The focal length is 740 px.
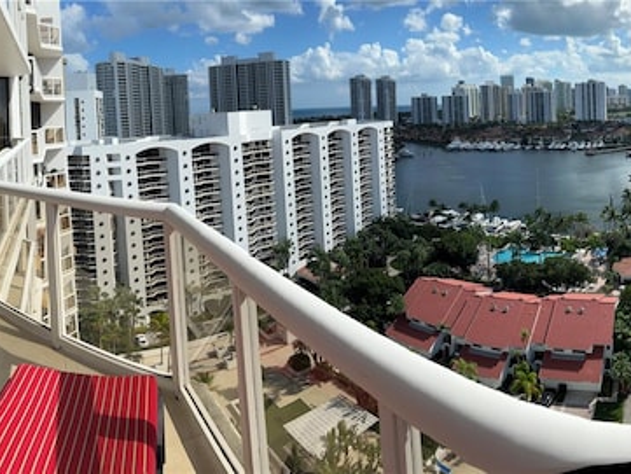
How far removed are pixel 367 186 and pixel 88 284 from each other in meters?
23.0

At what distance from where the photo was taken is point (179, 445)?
7.92 ft

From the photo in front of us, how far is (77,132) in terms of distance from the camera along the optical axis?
45721 millimetres

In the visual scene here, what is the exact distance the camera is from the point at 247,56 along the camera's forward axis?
52.0 metres

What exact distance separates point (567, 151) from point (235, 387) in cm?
1370

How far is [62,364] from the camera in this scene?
340cm

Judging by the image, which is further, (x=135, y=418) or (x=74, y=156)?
(x=74, y=156)

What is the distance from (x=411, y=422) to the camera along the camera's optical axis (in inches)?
31.5

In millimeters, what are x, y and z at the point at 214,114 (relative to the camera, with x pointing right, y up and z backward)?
(-4636, 5586, -33745)

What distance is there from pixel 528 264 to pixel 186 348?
30.4ft

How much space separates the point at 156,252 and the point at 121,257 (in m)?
0.15

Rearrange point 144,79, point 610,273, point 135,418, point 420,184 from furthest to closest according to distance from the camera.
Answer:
point 144,79, point 420,184, point 610,273, point 135,418

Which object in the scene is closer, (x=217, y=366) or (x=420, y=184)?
(x=217, y=366)

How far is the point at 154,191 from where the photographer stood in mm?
30563

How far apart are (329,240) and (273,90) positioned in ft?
87.2

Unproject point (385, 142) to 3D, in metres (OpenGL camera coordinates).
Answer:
(2.45, 3.33, -26.44)

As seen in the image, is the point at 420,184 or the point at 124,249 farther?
the point at 420,184

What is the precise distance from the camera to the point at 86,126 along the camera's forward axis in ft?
155

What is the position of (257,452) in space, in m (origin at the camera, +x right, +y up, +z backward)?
(-0.14, -0.52, -1.78)

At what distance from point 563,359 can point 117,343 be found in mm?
4912

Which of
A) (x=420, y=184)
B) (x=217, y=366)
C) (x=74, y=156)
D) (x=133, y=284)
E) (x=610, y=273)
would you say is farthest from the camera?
(x=74, y=156)

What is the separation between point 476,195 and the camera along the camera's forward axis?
1672cm

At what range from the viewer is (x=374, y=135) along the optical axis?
27.3m
